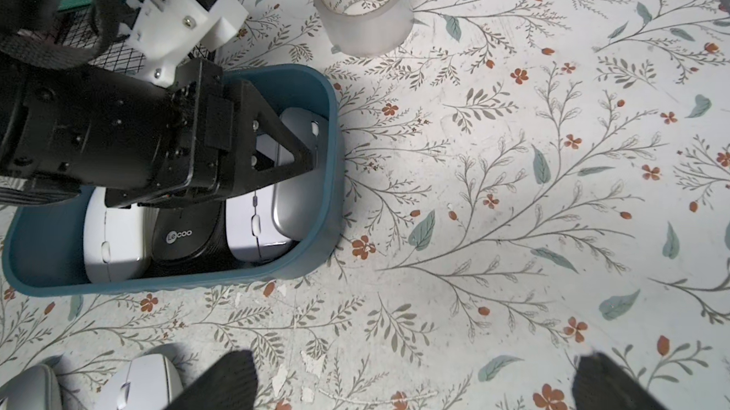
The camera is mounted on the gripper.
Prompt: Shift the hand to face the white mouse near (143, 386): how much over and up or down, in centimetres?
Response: 19 to the left and 15 down

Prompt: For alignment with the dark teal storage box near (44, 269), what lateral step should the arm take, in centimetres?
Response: 28 to the left

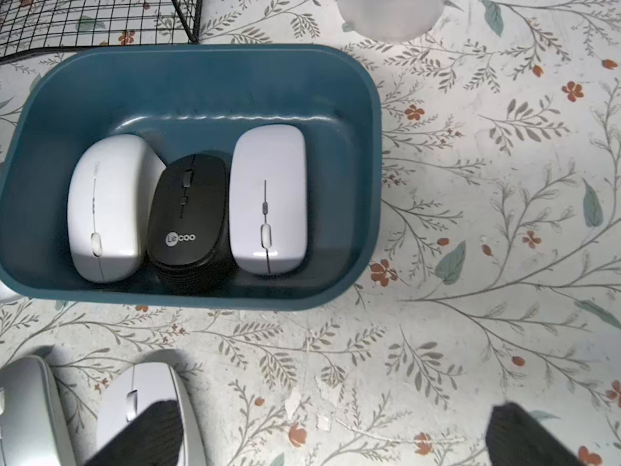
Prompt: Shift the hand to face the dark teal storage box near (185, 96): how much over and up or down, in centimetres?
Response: 13 to the left and 4 up

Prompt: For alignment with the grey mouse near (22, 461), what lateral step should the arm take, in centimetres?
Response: 20 to the left

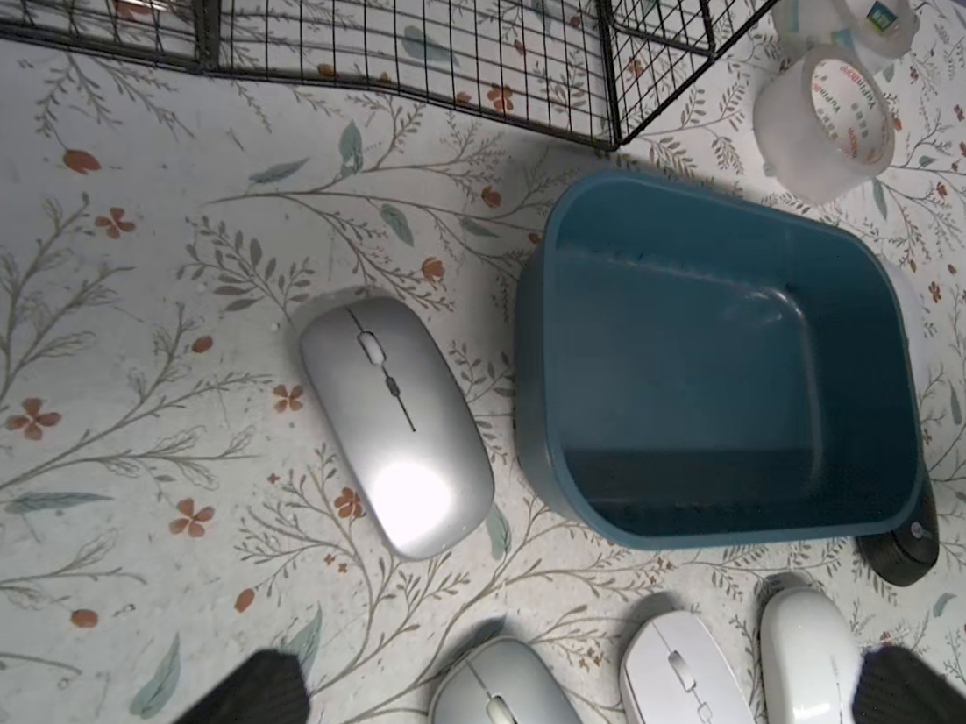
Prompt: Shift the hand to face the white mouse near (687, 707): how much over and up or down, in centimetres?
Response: 6 to the right and 18 down

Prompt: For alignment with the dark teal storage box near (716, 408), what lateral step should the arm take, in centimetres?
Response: 9 to the right

